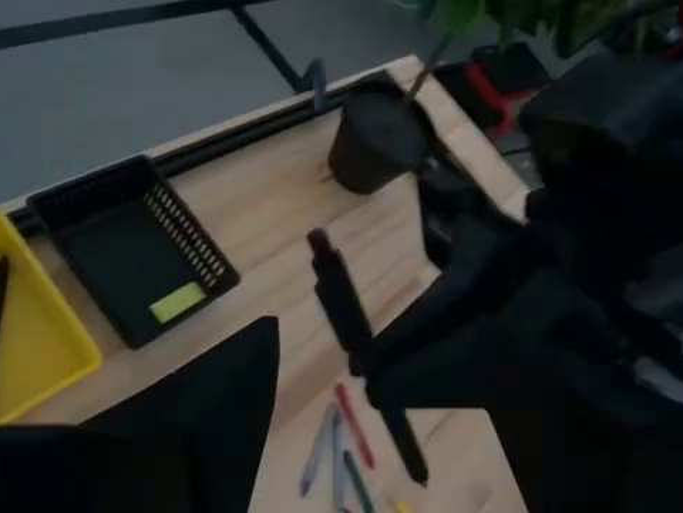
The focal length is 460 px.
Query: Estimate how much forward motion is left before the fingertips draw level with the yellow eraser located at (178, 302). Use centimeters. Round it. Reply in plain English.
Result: Along the tool axis, the yellow eraser located at (178, 302) sits beyond the tool tip by 29 cm.
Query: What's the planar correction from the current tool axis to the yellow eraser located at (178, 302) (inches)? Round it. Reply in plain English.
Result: In the gripper's own frame, pointing the fingers straight at the yellow eraser located at (178, 302) calls for a shift of 6 in left and 5 in down.
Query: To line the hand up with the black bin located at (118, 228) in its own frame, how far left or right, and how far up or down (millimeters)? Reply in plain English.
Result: The alignment correction needed for the black bin located at (118, 228) in the gripper's own frame is 224 mm left and 66 mm down.
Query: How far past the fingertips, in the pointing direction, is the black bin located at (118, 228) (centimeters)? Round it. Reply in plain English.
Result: Moving straight along its axis, the tool tip reaches the level of the black bin located at (118, 228) after 33 cm.
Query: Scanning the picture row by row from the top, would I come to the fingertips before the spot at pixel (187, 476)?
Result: Yes.
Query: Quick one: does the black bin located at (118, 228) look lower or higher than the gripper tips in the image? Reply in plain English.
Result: In the image, the black bin located at (118, 228) appears higher than the gripper tips.
